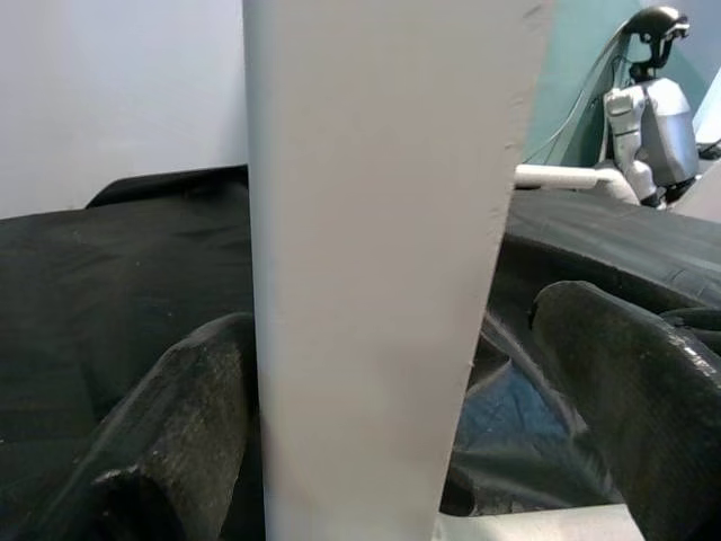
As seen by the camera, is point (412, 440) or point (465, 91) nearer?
point (465, 91)

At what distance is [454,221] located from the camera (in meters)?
0.068

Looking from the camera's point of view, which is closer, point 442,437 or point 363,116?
point 363,116

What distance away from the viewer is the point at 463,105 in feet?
0.200

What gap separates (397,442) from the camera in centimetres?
8.7

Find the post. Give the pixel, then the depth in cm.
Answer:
(372, 271), 6.9 cm

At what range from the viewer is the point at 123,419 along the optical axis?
6.1cm

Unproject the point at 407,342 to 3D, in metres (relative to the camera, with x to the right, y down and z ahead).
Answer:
(0.007, 0.012, 0.076)

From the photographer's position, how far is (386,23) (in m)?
0.056

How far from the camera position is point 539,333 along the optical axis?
10.4 centimetres

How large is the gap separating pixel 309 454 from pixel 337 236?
0.144 ft

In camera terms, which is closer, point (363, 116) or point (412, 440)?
point (363, 116)

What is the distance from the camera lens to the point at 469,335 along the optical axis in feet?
0.255

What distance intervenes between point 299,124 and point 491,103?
0.026 m

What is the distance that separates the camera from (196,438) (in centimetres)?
6.4

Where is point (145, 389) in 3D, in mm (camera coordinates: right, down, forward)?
(-33, 18, 67)
